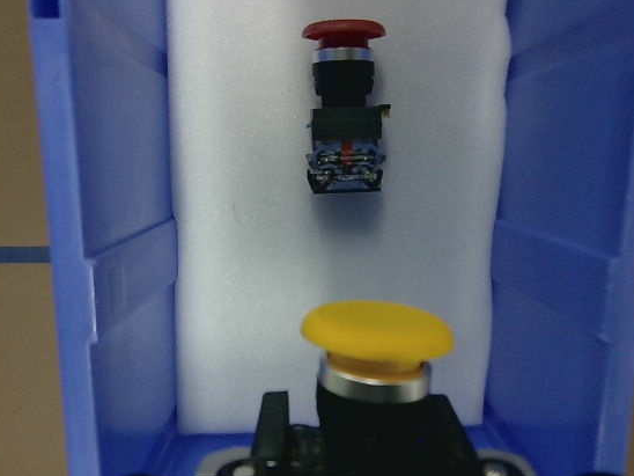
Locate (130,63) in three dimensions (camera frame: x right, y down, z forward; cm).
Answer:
(-8.1, -7.6, 23.1)

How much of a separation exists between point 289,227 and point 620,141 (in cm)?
16.0

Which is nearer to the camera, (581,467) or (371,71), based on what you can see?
(581,467)

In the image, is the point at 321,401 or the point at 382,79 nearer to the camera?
the point at 321,401

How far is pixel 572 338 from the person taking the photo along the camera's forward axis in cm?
22.1

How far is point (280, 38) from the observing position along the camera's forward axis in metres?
0.270

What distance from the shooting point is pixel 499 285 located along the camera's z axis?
286mm

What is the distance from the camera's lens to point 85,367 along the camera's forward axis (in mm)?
203

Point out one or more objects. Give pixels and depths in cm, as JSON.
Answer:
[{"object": "yellow button", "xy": [377, 338], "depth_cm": 15.3}, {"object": "foam floor", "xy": [237, 253], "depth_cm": 28.9}]

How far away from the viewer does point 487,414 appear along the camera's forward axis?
302mm

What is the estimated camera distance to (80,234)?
0.640ft

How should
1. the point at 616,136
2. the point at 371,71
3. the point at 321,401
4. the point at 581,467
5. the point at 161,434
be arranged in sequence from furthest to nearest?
the point at 161,434
the point at 371,71
the point at 581,467
the point at 616,136
the point at 321,401

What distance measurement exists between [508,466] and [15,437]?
31.9 cm

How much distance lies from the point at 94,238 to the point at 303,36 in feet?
0.437

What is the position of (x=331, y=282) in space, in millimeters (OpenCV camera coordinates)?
(8, 24, 293)

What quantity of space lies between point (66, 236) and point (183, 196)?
9.3 cm

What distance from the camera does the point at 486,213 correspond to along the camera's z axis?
0.288 meters

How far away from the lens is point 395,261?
0.960 feet
